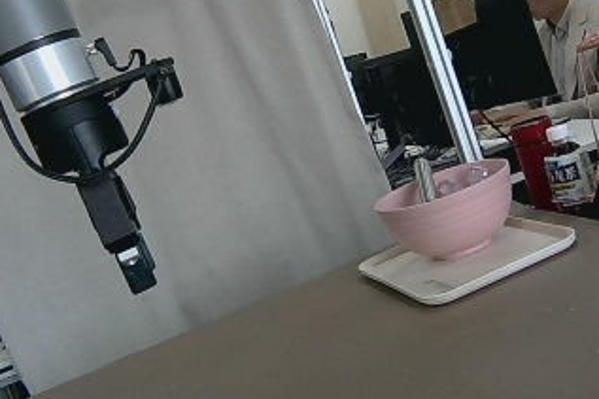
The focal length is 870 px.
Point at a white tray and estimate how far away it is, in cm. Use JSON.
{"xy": [429, 280], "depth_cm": 113.5}
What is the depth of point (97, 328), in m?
1.858
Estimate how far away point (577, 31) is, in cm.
286.8
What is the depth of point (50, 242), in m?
1.841
